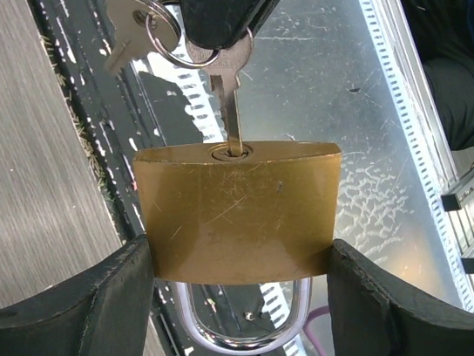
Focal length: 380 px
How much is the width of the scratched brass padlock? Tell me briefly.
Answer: That'd be about 66 mm.
